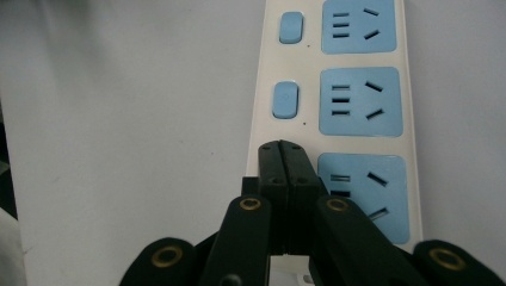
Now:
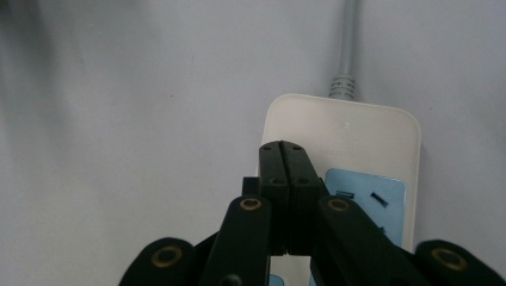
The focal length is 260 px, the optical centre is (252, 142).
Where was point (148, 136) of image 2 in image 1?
[171, 42]
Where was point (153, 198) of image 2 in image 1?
[178, 85]
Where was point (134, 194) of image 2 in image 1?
[161, 86]
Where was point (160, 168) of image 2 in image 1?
[183, 62]
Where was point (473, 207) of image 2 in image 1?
[465, 36]
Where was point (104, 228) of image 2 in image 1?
[137, 116]
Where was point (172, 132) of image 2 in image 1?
[191, 35]
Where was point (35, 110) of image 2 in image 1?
[76, 43]
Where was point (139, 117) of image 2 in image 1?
[162, 30]
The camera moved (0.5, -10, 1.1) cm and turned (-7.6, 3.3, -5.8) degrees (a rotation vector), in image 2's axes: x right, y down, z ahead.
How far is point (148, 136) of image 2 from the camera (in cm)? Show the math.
Match in image 1: (171, 42)
Lens distortion: small
Corrected for the turn = (171, 42) rotated by (7.6, -3.3, 5.8) degrees = (162, -12)
Shift in y = -12 − 136 = -148 px
Pixels from centre = -12 − 142 = -154 px
Depth = (focal length × move down − pixels from centre × move ahead) / shift = (260 × (-10) − (-154) × 1.1) / (-148) = (-2600 − (-169.4)) / (-148) = -2430.6 / (-148) = 16.4 cm
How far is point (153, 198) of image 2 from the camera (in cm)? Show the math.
Match in image 1: (178, 85)
Lens distortion: small
Corrected for the turn = (178, 85) rotated by (7.6, -3.3, 5.8) degrees = (166, 38)
Shift in y = 38 − 198 = -160 px
Pixels from centre = 38 − 142 = -104 px
Depth = (focal length × move down − pixels from centre × move ahead) / shift = (260 × (-10) − (-104) × 1.1) / (-160) = (-2600 − (-114.4)) / (-160) = -2485.6 / (-160) = 15.5 cm
